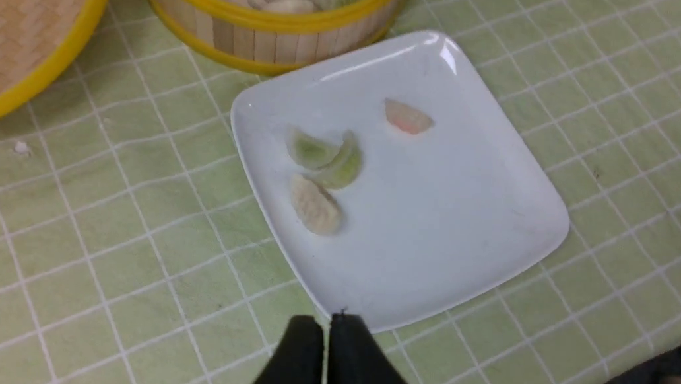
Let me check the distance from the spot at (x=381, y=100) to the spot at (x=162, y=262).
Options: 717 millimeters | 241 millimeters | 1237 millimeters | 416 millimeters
241 millimeters
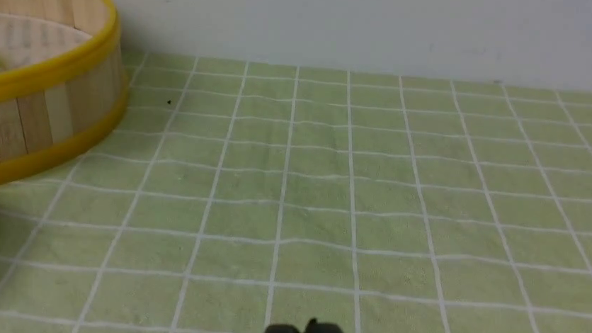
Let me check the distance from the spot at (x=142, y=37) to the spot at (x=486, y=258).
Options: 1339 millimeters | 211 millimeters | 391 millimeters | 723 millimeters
391 millimeters
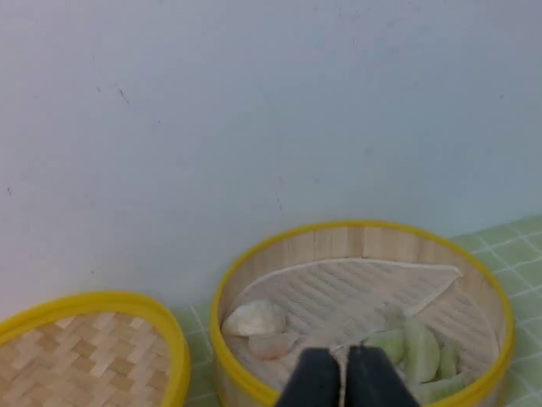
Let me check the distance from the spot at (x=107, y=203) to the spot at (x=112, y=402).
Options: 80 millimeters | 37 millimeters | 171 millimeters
171 millimeters
